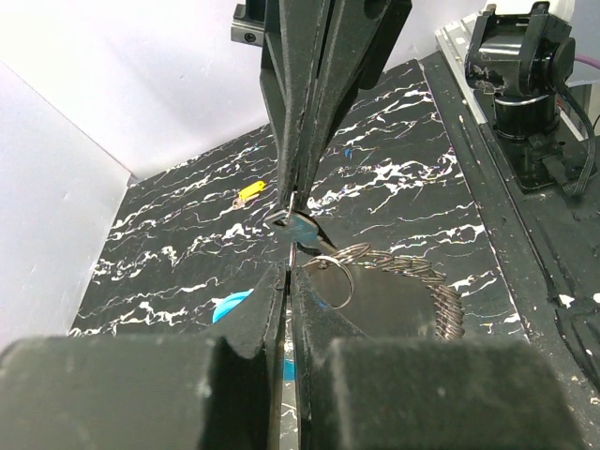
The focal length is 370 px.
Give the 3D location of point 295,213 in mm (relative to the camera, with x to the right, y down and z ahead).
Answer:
(1, -6, 160)

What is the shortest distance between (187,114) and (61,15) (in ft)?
0.86

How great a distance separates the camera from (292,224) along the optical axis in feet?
0.53

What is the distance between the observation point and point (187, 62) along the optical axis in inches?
26.64

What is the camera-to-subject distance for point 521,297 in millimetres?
348

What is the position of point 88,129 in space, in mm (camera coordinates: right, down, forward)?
(-461, -221, 820)

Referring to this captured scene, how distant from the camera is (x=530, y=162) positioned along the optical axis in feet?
1.36

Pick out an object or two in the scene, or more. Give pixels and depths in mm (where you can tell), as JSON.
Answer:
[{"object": "key", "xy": [300, 232], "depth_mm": 163}, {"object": "keyring", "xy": [351, 281]}]

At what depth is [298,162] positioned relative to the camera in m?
0.15

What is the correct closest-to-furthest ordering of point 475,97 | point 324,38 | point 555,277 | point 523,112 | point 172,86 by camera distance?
point 324,38
point 555,277
point 523,112
point 475,97
point 172,86

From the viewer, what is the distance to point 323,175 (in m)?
0.58

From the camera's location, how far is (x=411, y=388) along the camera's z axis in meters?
0.03

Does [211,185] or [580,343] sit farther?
[211,185]

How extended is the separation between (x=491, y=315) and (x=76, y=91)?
0.83m

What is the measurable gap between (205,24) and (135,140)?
335 millimetres

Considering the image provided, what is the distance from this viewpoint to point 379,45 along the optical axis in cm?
16.9

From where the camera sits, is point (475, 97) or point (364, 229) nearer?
point (364, 229)

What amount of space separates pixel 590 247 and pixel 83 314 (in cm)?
76.4
